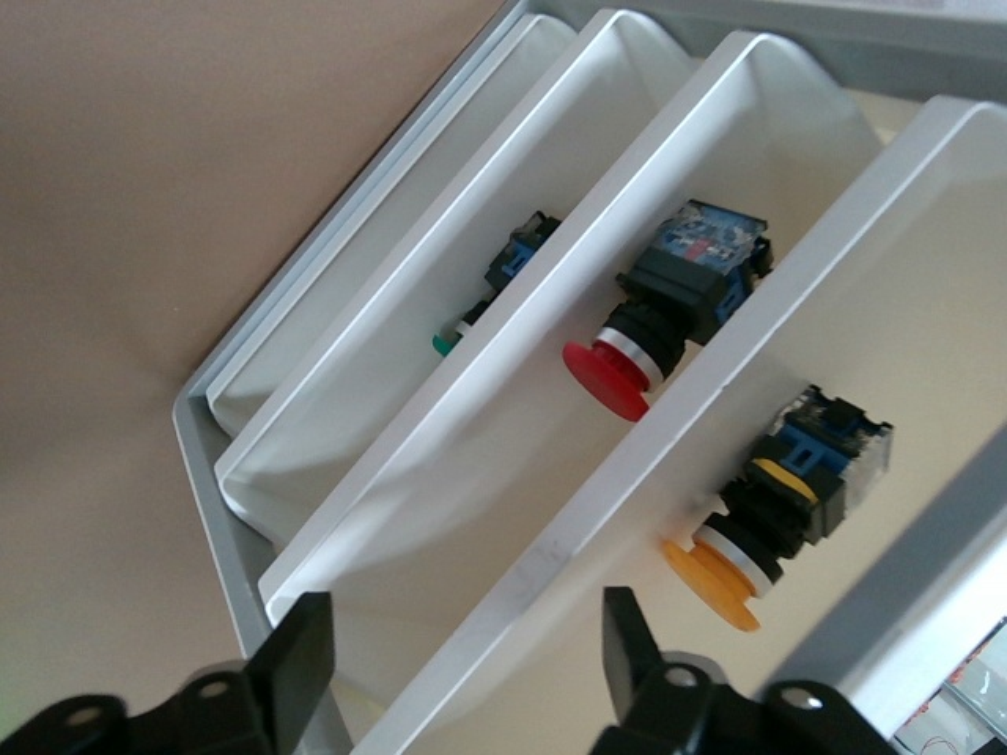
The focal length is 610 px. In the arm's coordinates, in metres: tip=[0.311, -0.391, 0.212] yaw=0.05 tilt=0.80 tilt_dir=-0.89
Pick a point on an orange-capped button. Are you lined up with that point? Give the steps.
Orange-capped button: at (740, 559)
Going straight down, the gripper lands at: (380, 469)
Offset right in the picture ≈ 0.086 m
Offset up in the picture ≈ -0.016 m
Picture right, in the arm's axes = (cos(yaw), sin(yaw)) = (cos(0.05), sin(0.05)) = (0.999, 0.050)
Picture up, in the arm's axes = (-sin(yaw), cos(yaw)) = (-0.050, 0.999)
Move = offset right · picture right + offset up · picture up = 0.086 · (0.999, 0.050) + (-0.016) · (-0.050, 0.999) = (0.087, -0.012) m
Target = tip + move = (0.311, -0.391) + (0.087, -0.012) = (0.398, -0.403) m
Distance to move = √(0.087² + (-0.012)²) = 0.088 m
Lined up (within 0.02 m)? 0.088 ≥ 0.02, so no
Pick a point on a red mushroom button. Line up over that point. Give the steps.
Red mushroom button: at (622, 368)
Going straight down, the gripper lands at: (380, 469)
Offset right in the picture ≈ 0.082 m
Offset up in the picture ≈ 0.023 m
Picture right, in the arm's axes = (cos(yaw), sin(yaw)) = (cos(0.05), sin(0.05)) = (0.999, 0.050)
Picture up, in the arm's axes = (-sin(yaw), cos(yaw)) = (-0.050, 0.999)
Move = offset right · picture right + offset up · picture up = 0.082 · (0.999, 0.050) + 0.023 · (-0.050, 0.999) = (0.081, 0.027) m
Target = tip + move = (0.311, -0.391) + (0.081, 0.027) = (0.392, -0.364) m
Distance to move = √(0.081² + 0.027²) = 0.085 m
Already lined up (within 0.02 m)? 0.085 ≥ 0.02, so no
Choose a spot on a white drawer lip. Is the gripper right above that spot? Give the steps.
White drawer lip: at (553, 549)
Going straight down, the gripper lands at: (380, 469)
Offset right in the picture ≈ 0.027 m
Offset up in the picture ≈ 0.011 m, ignoring height (the point only appears below the landing spot because of the viewpoint)
Picture right, in the arm's axes = (cos(yaw), sin(yaw)) = (cos(0.05), sin(0.05)) = (0.999, 0.050)
Picture up, in the arm's axes = (-sin(yaw), cos(yaw)) = (-0.050, 0.999)
Move = offset right · picture right + offset up · picture up = 0.027 · (0.999, 0.050) + 0.011 · (-0.050, 0.999) = (0.026, 0.012) m
Target = tip + move = (0.311, -0.391) + (0.026, 0.012) = (0.337, -0.379) m
Distance to move = √(0.026² + 0.012²) = 0.029 m
Lined up (within 0.02 m)? 0.029 ≥ 0.02, so no
